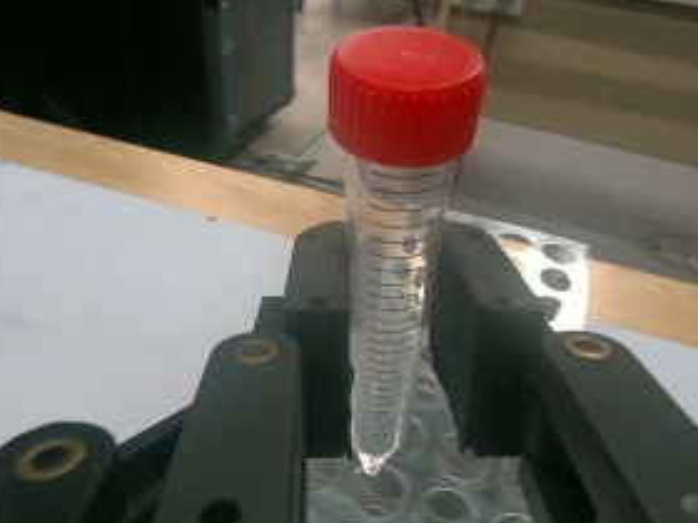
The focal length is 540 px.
Q1. dist the spot at pixel (382,342) to the metal rack located at (422,509)? Round it. Answer in a sentence.
A1. The actual distance between the spot at pixel (382,342) and the metal rack located at (422,509) is close to 10 centimeters.

Q2. Say whether the metal rack located at (422,509) is located less than 8 centimeters from the camera that shot this.
A2. No

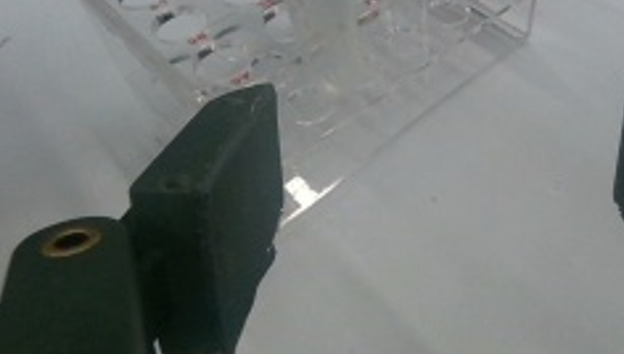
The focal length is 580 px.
Q3. dist the spot at pixel (276,17) to the spot at pixel (14,46)? Round it. Answer in a sentence.
A3. The actual distance between the spot at pixel (276,17) and the spot at pixel (14,46) is close to 18 centimeters.

Q4. Say whether the spot at pixel (538,215) is located less than 9 centimeters from the camera that shot this.
A4. No

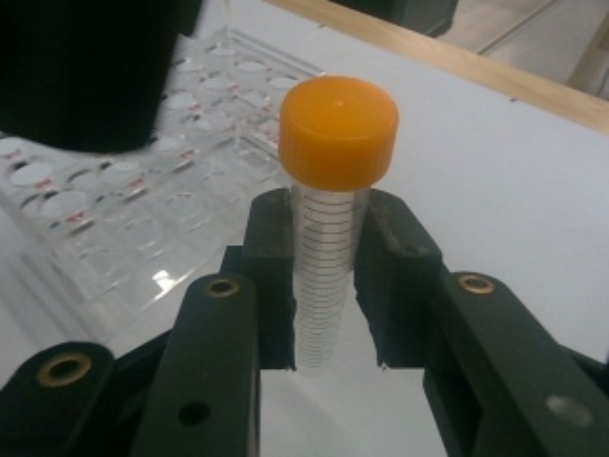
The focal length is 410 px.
Q5. dist the spot at pixel (514,39) to the spot at pixel (98,395)? Round it. Answer in a sentence.
A5. The actual distance between the spot at pixel (514,39) and the spot at pixel (98,395) is close to 245 centimeters.

Q6. Say whether the orange cap located at (339,130) is located less than 4 centimeters from the camera that shot this.
A6. No

